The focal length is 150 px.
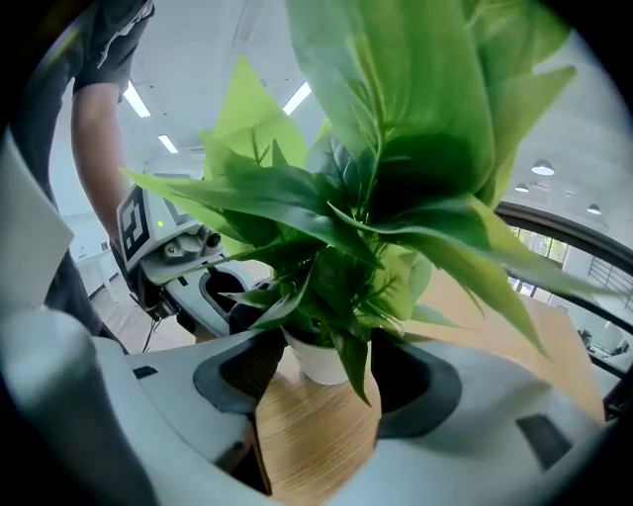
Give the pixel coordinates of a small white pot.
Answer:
[318,358]

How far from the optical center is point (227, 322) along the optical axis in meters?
0.111

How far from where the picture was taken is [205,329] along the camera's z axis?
0.312ft
